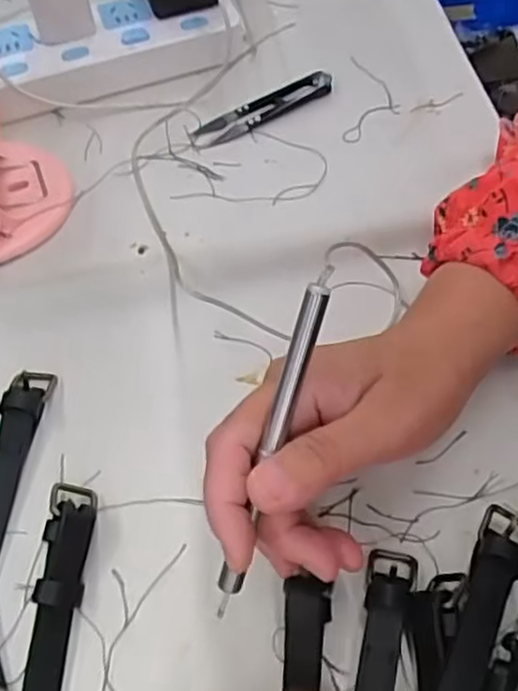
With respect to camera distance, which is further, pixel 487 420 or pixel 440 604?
pixel 487 420

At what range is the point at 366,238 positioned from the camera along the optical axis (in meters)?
0.392

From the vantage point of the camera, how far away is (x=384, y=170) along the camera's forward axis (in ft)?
1.376

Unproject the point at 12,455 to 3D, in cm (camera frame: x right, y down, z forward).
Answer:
(-11.8, 5.3, 33.7)

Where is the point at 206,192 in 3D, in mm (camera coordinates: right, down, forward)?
(-32, -94, 419)

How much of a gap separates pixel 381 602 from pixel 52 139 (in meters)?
0.340

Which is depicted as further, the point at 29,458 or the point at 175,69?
the point at 175,69

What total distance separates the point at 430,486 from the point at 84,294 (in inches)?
8.24

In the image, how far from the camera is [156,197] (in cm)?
41.6

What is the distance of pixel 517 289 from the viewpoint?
307 mm

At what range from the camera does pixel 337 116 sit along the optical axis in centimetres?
44.2

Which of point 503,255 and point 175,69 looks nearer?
point 503,255

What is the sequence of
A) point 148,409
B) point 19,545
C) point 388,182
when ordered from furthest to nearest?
point 388,182 → point 148,409 → point 19,545

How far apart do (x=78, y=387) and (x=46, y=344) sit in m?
0.030

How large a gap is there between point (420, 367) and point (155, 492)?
145 mm

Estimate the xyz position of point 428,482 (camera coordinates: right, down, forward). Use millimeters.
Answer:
(81, 65, 328)

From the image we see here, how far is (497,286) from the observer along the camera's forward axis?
0.306 m

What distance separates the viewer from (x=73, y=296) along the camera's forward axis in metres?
0.381

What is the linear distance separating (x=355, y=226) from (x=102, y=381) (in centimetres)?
16.6

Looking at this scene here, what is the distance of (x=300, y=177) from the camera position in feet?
1.370

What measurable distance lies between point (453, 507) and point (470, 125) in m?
0.253

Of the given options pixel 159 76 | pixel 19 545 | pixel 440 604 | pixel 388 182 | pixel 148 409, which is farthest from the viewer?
pixel 159 76

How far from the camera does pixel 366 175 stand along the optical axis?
16.41 inches
